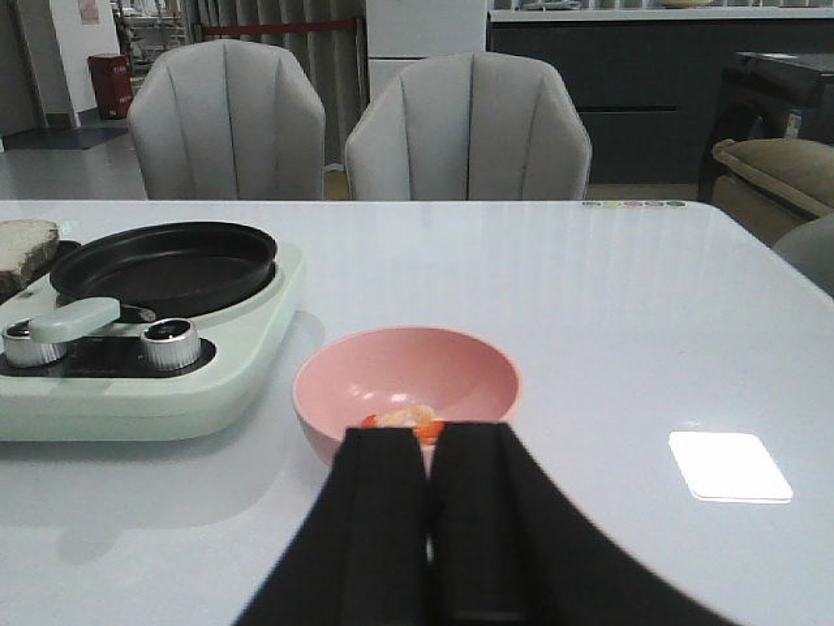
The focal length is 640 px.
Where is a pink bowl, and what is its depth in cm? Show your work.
Location: (383, 371)
Edges: (295, 409), (507, 358)
Apparent size = sqrt((507 - 295)^2 + (409 - 358)^2) = 218 px
Physical size ≈ 13.1 cm
Distance = focal length * physical size / apparent size = 640 * 13.1 / 218 = 38.5 cm
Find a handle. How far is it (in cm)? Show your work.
Location: (80, 318)
Edges: (32, 337), (119, 302)
Apparent size = sqrt((119 - 32)^2 + (337 - 302)^2) = 94 px
Physical size ≈ 5.4 cm
Distance = focal length * physical size / apparent size = 640 * 5.4 / 94 = 36.8 cm
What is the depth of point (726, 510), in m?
0.355
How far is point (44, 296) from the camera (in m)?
0.481
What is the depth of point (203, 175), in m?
1.755
